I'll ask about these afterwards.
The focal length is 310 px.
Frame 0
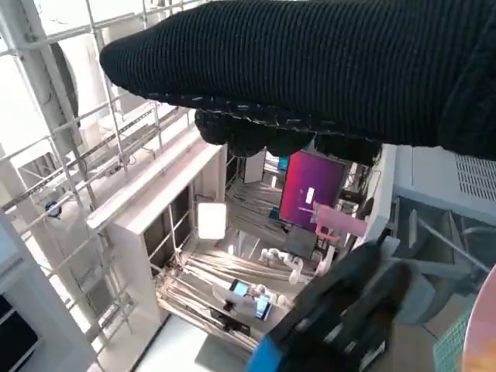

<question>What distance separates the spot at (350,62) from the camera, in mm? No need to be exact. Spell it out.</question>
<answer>Sixty-eight millimetres</answer>
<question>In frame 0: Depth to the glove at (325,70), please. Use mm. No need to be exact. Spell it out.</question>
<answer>Seventy millimetres</answer>
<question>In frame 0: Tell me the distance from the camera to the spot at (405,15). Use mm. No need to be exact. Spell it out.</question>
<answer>Sixty-three millimetres</answer>
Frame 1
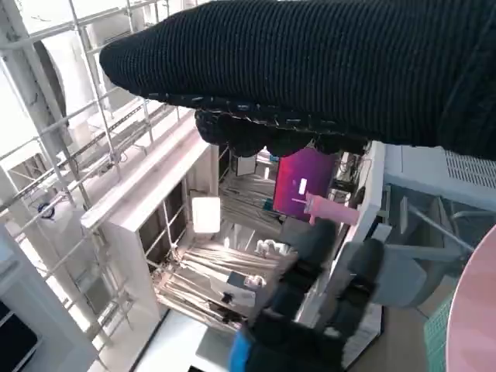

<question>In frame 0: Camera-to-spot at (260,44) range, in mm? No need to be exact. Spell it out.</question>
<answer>Seventy-three millimetres</answer>
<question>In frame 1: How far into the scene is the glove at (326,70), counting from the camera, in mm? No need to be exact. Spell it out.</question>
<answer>Sixty-three millimetres</answer>
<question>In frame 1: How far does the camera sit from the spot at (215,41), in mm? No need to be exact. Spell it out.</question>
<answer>Sixty-nine millimetres</answer>
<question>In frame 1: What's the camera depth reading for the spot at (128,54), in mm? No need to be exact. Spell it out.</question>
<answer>Seventy-eight millimetres</answer>
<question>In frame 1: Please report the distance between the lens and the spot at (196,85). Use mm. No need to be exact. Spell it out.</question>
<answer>Seventy-five millimetres</answer>
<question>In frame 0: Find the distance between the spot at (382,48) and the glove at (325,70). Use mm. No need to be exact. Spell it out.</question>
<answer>Twelve millimetres</answer>
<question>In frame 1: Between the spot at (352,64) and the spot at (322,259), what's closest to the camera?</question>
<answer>The spot at (352,64)</answer>
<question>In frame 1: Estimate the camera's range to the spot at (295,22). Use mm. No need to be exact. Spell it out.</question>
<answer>Sixty-four millimetres</answer>
